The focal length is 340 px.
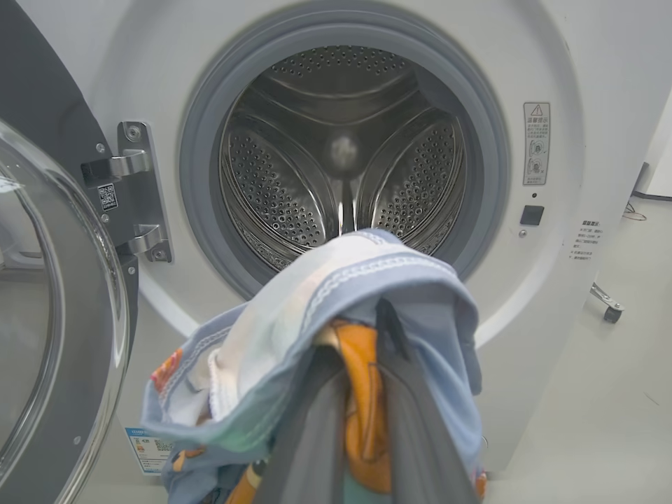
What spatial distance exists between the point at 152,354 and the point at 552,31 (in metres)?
0.510

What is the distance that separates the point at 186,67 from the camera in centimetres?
28.9

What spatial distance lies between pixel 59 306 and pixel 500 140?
1.227 feet

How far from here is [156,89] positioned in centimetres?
29.7

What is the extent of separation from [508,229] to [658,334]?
3.398ft

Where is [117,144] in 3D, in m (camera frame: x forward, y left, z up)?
(0.310, 0.195, 0.096)

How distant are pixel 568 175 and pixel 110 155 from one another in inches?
16.36

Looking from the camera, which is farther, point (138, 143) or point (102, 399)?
point (138, 143)

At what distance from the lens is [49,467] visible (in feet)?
0.679

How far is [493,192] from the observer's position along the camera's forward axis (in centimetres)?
33.9

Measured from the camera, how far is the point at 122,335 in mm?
223

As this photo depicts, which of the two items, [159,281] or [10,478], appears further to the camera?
[159,281]

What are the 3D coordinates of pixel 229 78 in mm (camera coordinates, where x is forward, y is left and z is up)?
(292, 91, 147)

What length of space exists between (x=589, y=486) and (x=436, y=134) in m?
0.661

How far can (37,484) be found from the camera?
202 mm

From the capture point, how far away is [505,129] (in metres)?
0.316

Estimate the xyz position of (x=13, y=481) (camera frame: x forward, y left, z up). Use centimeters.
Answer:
(20.7, 19.6, -13.9)

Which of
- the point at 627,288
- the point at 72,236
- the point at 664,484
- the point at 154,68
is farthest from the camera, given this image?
the point at 627,288

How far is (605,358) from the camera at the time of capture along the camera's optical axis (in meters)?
0.860

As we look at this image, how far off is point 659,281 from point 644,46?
4.806 ft

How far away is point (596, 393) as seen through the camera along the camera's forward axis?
747 millimetres

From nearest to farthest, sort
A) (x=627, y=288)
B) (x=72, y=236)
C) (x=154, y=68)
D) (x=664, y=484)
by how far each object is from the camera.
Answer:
(x=72, y=236)
(x=154, y=68)
(x=664, y=484)
(x=627, y=288)

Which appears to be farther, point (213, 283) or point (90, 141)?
point (213, 283)
